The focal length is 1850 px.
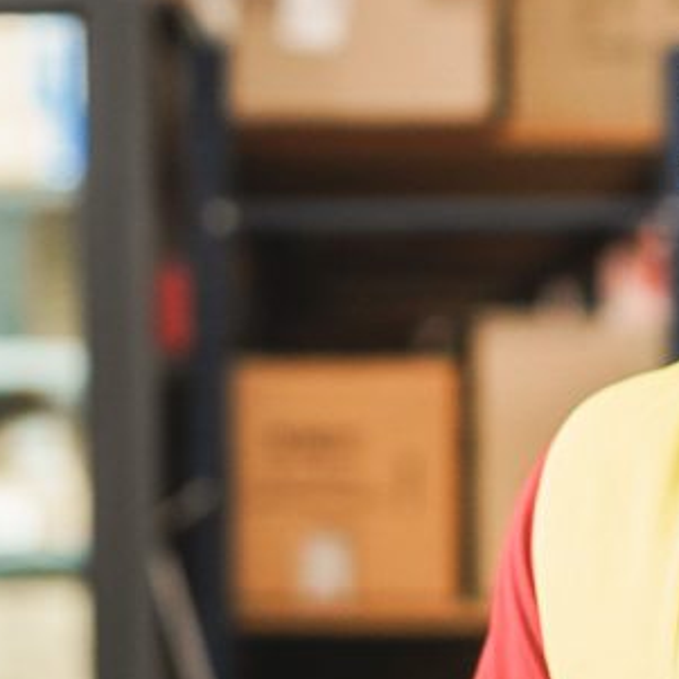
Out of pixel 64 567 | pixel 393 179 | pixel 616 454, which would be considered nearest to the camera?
pixel 616 454

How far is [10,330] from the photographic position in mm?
3482

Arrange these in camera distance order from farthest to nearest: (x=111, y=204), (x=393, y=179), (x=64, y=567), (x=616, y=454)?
(x=393, y=179) > (x=64, y=567) > (x=111, y=204) > (x=616, y=454)

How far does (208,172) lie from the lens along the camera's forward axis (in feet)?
11.8

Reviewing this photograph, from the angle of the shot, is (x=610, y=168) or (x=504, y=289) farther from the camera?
(x=504, y=289)

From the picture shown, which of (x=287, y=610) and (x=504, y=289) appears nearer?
(x=287, y=610)

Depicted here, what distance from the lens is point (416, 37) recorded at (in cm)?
356

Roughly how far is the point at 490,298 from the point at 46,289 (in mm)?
1767

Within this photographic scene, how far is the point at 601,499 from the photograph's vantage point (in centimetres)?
127

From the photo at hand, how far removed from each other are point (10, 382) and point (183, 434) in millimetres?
389

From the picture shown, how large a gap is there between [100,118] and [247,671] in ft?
5.49

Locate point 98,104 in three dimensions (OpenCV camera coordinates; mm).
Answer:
(-373, -364, 2914)

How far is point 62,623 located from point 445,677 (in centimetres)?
119

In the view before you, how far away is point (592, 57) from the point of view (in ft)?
11.9

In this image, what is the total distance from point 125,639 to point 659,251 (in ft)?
7.50

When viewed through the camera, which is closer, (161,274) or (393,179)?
(161,274)

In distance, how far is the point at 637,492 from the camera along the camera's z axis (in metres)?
1.26

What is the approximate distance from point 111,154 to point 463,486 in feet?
3.67

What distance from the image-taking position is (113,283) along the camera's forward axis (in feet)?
9.58

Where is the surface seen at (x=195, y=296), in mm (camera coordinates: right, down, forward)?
(-278, -83, 3613)

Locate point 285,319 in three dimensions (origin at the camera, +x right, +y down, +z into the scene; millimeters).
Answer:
(-140, -53, 4866)

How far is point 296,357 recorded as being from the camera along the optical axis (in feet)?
15.5

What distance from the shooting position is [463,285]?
4.80m
